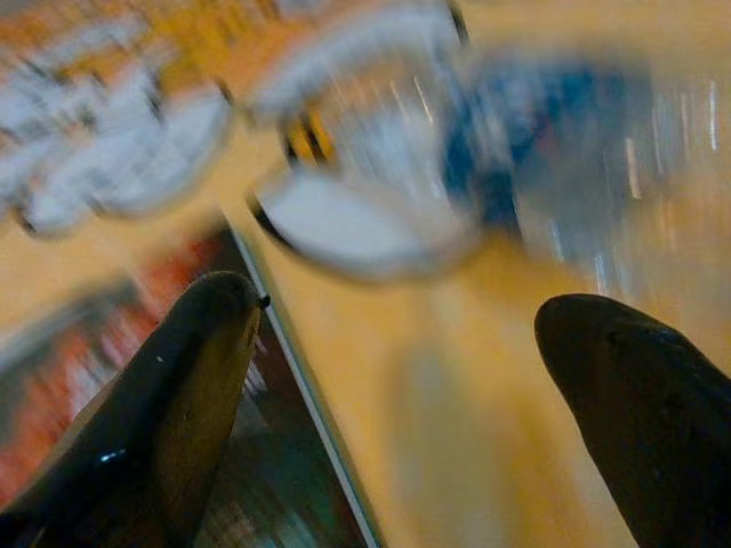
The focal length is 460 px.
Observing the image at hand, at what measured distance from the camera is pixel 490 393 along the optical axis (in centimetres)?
14.1

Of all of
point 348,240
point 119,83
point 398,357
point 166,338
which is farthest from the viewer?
point 119,83

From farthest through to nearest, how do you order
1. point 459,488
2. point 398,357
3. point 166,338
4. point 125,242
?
point 125,242 → point 398,357 → point 459,488 → point 166,338

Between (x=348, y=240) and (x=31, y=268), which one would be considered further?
(x=31, y=268)

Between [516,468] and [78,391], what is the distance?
0.548 feet

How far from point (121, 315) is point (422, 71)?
0.201 metres

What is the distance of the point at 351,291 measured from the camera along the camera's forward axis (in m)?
0.179

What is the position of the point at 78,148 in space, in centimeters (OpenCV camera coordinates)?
(-23.5, -10.1, 38.0)

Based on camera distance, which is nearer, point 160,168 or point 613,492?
point 613,492

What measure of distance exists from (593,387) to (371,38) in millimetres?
295

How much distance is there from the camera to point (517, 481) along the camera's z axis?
12.6 cm

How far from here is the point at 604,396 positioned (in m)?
0.081

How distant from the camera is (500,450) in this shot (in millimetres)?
132

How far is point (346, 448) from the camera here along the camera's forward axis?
146 millimetres

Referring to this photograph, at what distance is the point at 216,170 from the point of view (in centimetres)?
27.1

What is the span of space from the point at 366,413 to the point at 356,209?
0.091m

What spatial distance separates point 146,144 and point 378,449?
0.291 metres

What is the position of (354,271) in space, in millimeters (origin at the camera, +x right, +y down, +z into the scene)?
(-4, 0, 184)

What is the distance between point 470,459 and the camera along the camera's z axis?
0.436ft

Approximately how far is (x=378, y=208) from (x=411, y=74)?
0.107 metres

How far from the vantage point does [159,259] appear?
0.227 m

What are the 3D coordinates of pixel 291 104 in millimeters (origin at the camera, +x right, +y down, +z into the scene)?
(-46, -105, 292)

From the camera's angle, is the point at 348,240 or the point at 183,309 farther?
the point at 348,240
